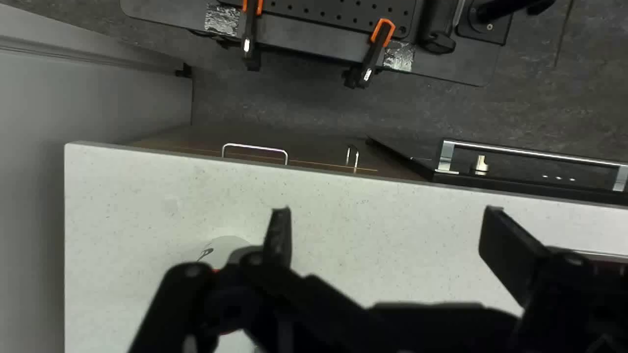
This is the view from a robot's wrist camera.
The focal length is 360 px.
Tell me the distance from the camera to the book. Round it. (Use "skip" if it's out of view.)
skip
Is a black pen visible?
No.
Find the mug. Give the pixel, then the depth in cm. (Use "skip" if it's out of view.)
(226, 243), 46 centimeters
